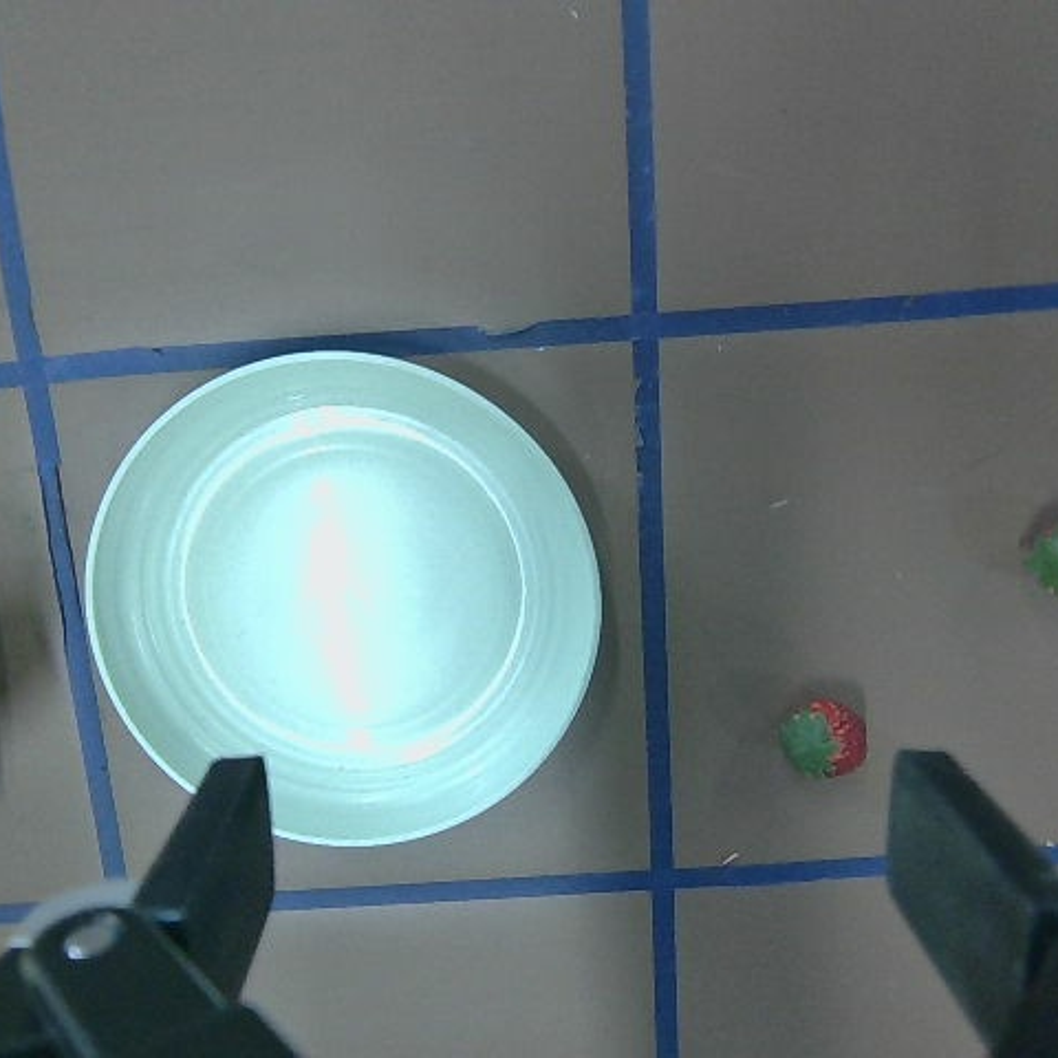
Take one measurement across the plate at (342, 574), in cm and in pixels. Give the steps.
Real size ≈ 19.8 cm
Opposite edges: (110, 482), (576, 710)
Apparent size = √((576 - 110)² + (710 - 482)²) = 519 px
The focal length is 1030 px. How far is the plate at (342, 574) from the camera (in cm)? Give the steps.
Distance from the camera = focal length · real size / apparent size = 1030 · 19.8 / 519 = 39.3 cm
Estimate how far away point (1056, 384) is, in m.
0.398
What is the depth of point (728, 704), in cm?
43.1
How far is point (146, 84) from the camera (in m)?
0.379
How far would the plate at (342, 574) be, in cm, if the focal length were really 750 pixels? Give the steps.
Distance from the camera = focal length · real size / apparent size = 750 · 19.8 / 519 = 28.6 cm
